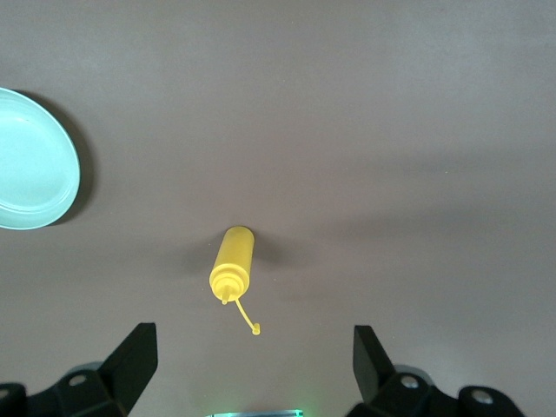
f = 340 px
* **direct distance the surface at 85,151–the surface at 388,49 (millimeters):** 449
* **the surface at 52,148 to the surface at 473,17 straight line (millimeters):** 604
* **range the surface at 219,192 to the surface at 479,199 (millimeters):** 402
